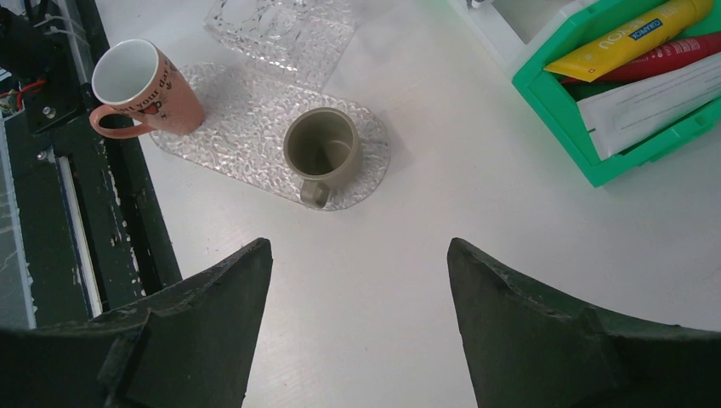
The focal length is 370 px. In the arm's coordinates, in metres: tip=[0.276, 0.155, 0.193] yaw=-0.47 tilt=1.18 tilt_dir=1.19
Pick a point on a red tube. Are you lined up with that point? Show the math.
Red tube: pixel (679, 53)
Spot straight below the gripper: (402, 279)
Offset right in the image ~ 0.239 m
Offset up in the image ~ 0.180 m
Image right, in the arm's axes = (cos(yaw), sin(yaw)) = (cos(-0.47), sin(-0.47)) = (0.892, -0.453)
Image up, in the arm's axes = (-sin(yaw), cos(yaw)) = (0.453, 0.892)
Move = offset right * image right + offset up * image up = 0.239 * (0.892, -0.453) + 0.180 * (0.453, 0.892) = (0.295, 0.052) m
New position = tip + move = (0.276, 0.155) + (0.295, 0.052) = (0.571, 0.207) m
Length of the move = sqrt(0.295**2 + 0.052**2) = 0.300 m
Lined up (within 0.02 m)? 0.300 >= 0.02, so no
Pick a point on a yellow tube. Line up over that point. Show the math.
Yellow tube: pixel (650, 30)
Spot straight below the gripper: (402, 279)
Offset right in the image ~ 0.206 m
Offset up in the image ~ 0.186 m
Image right, in the arm's axes = (cos(yaw), sin(yaw)) = (cos(-0.47), sin(-0.47)) = (0.892, -0.453)
Image up, in the arm's axes = (-sin(yaw), cos(yaw)) = (0.453, 0.892)
Move = offset right * image right + offset up * image up = 0.206 * (0.892, -0.453) + 0.186 * (0.453, 0.892) = (0.268, 0.073) m
New position = tip + move = (0.276, 0.155) + (0.268, 0.073) = (0.544, 0.228) m
Length of the move = sqrt(0.268**2 + 0.073**2) = 0.278 m
Lined up before the move (within 0.02 m)? 0.278 >= 0.02, so no
